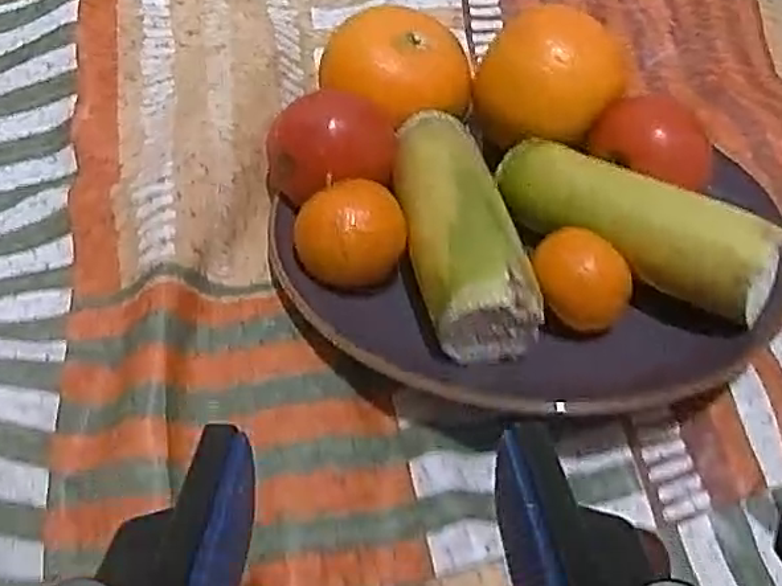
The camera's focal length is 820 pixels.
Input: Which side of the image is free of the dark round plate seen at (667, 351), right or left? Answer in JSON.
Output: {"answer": "left"}
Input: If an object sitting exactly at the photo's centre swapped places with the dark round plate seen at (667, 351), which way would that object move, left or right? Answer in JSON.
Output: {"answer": "right"}
